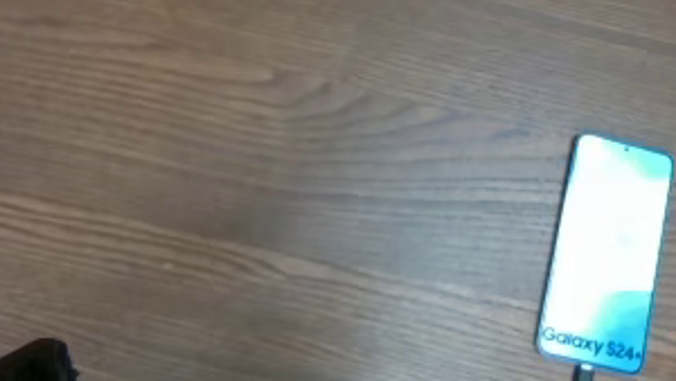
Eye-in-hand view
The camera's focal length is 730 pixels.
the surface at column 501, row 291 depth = 0.50 meters
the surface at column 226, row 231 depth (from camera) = 0.51 meters
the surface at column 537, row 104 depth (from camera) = 0.52 meters
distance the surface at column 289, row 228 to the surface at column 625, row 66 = 0.27 meters
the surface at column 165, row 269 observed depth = 0.50 meters
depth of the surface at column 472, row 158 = 0.51 meters
